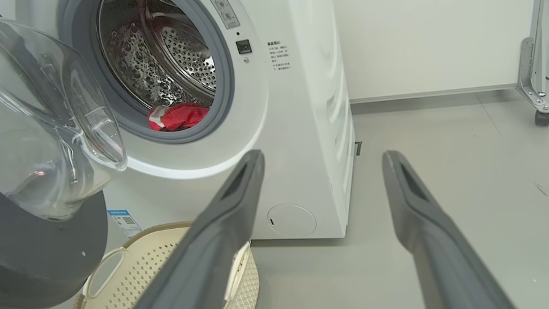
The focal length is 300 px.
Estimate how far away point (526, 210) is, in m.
0.627
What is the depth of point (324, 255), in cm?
63.3
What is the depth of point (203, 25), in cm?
44.3
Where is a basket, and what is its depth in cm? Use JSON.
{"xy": [102, 308], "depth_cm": 49.8}
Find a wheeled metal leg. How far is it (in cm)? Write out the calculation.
Location: (543, 117)
Endpoints: (520, 49), (543, 125)
Size in the image = √((543 − 520)² + (125 − 49)²) = 79 px
Actual size ≈ 24.1 cm
Depth = focal length × actual size ÷ size in the image = 300 × 24.1 ÷ 79 = 91.5 cm
